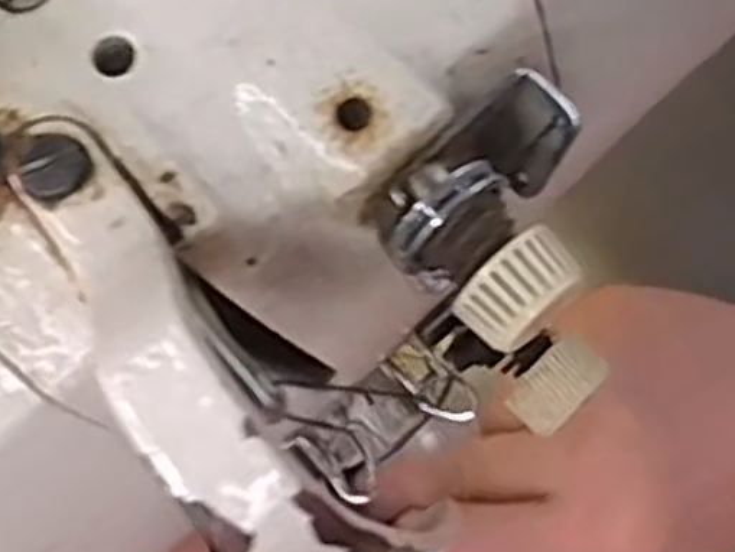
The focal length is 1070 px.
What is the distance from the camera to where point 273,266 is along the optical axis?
0.137 meters

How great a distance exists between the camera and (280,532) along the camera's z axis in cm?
10.1

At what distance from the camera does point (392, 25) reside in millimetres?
128

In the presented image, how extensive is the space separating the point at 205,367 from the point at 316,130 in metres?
0.036

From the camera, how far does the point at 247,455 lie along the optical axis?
0.328 ft

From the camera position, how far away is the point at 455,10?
0.129m

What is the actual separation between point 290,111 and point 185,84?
0.042 feet

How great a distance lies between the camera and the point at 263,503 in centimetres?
10.0

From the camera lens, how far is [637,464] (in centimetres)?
25.6

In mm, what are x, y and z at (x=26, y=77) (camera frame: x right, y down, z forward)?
(-38, -23, 132)

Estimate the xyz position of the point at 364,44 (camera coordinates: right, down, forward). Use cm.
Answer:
(0.0, -2.7, 12.7)

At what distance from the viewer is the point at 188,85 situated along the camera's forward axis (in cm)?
13.0

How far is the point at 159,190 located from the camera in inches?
5.02

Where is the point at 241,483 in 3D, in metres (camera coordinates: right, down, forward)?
(-0.010, 0.018, 0.100)
